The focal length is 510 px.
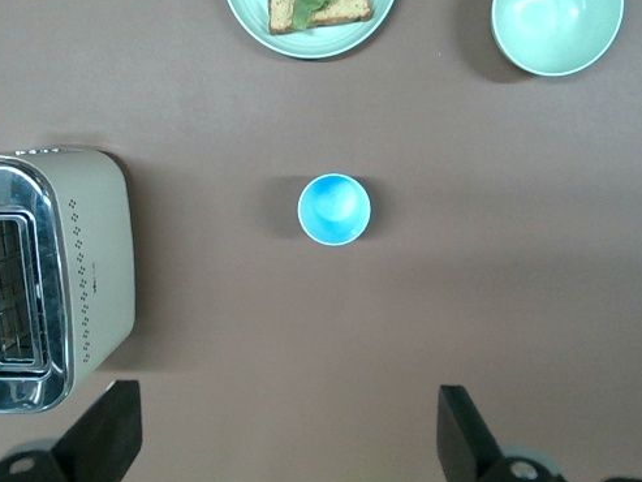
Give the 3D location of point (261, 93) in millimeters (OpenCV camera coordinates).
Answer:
(-71, -176, 593)

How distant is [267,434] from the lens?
27.13 inches

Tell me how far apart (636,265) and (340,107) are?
0.413 meters

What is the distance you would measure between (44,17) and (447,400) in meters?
0.645

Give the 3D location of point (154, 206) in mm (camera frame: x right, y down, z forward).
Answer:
(-207, -43, 626)

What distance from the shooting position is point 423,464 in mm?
690

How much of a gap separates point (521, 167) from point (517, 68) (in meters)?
0.115

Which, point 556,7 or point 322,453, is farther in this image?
point 322,453

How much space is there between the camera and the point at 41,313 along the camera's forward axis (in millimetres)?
471

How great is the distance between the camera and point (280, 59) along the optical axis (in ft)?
1.914

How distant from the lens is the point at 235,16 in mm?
574

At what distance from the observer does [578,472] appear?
68.5cm

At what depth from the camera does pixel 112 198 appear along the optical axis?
0.565 m

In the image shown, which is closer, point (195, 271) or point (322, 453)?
point (195, 271)

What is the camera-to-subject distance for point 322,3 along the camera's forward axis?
53.7 cm

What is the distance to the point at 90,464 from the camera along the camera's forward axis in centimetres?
12.1

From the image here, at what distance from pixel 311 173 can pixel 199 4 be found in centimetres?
23.5

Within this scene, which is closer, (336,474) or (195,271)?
(195,271)

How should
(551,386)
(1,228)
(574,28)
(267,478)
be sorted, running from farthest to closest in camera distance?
(267,478) → (551,386) → (574,28) → (1,228)

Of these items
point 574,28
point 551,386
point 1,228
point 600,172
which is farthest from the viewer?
point 551,386

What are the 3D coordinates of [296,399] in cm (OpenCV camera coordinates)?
(-3.3, 20.9, 67.7)

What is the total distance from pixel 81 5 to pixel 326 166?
0.342 m

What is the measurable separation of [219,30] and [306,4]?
0.111 metres
